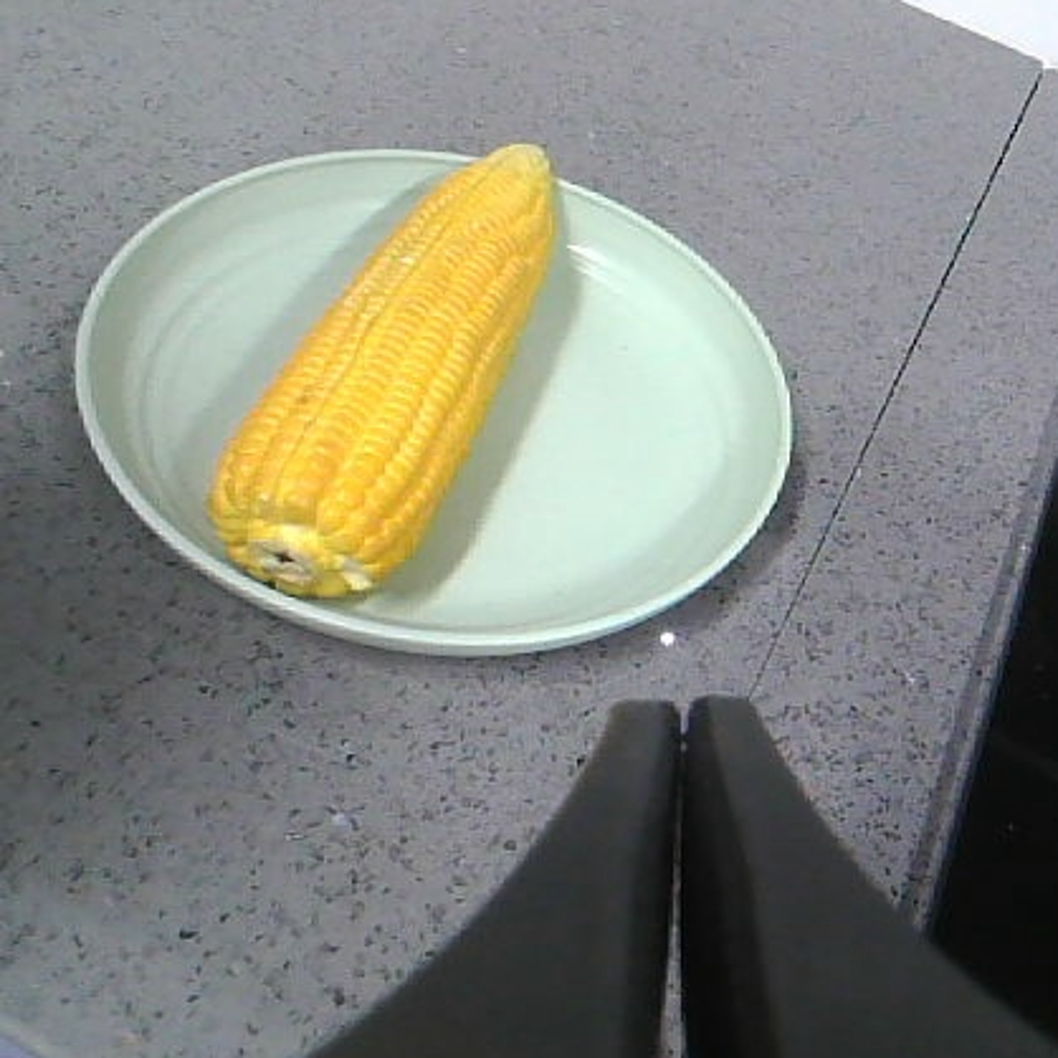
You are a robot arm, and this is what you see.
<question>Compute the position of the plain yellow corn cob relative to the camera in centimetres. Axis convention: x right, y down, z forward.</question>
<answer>(-8.2, -0.3, 29.6)</answer>
